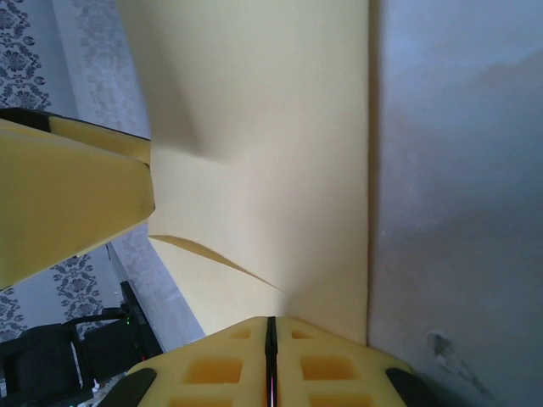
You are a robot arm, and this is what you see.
Q1. Which object, the surface at (524, 334) or the surface at (55, 80), has more distance to the camera?
A1. the surface at (55, 80)

Q2. What depth does the camera see the surface at (497, 383) at? Give it in mm.
A2. approx. 51 millimetres

Q3. depth check: the surface at (257, 35) vs the surface at (193, 287), which is farther
A3. the surface at (193, 287)

Q4. How far off is the surface at (193, 287) from the surface at (257, 35)? Give it in mm.
A4. approx. 111 millimetres

Q5. The surface at (269, 330) — depth? Give it in mm.
A5. approx. 84 millimetres

Q6. The surface at (55, 80) is how far from the surface at (524, 334)? Give it in mm.
A6. approx. 686 millimetres

Q7. depth from camera for the surface at (222, 75)
Give it in mm.
A7. approx. 94 millimetres

